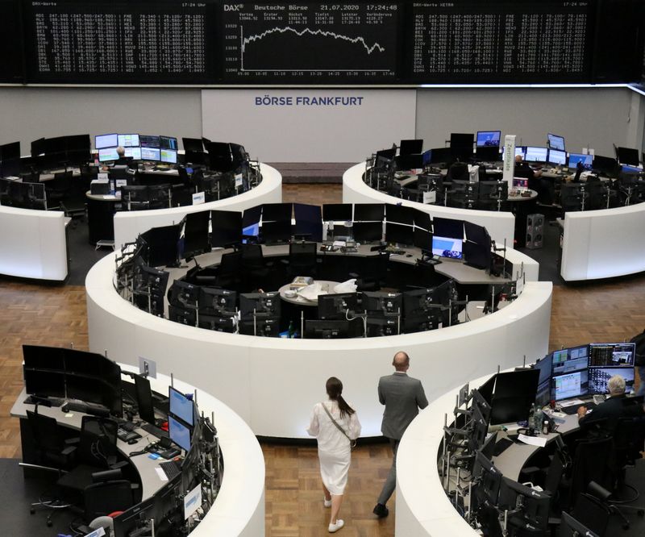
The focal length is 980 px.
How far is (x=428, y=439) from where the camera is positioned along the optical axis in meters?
6.73

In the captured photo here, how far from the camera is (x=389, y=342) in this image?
8344 millimetres

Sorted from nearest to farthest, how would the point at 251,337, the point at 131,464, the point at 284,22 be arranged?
the point at 131,464 < the point at 251,337 < the point at 284,22

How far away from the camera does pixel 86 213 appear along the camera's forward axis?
15391mm

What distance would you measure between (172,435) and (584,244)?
722 centimetres

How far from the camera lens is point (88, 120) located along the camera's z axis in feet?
57.3

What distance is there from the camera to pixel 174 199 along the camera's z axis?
43.7 feet

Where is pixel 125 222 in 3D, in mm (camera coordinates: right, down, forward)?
(-2480, -573, 12344)

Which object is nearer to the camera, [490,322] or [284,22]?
[490,322]

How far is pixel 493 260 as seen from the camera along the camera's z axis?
10.6m

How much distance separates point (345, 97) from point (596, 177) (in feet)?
15.9

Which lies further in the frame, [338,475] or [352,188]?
[352,188]

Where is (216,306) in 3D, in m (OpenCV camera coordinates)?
(-0.96, 0.35, 8.89)

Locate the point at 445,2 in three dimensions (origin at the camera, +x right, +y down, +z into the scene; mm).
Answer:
(2115, -4583, 16875)

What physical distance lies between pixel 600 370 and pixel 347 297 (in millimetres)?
2289

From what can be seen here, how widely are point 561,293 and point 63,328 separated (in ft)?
20.2

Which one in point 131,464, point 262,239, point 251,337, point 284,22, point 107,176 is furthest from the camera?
point 284,22

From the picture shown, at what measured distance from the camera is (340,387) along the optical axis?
7.07 metres

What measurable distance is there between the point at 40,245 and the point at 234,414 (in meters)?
6.22

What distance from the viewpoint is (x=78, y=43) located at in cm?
1683

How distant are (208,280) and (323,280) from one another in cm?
167

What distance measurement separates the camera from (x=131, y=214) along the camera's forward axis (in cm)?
1239

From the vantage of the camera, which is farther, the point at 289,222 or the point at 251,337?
the point at 289,222
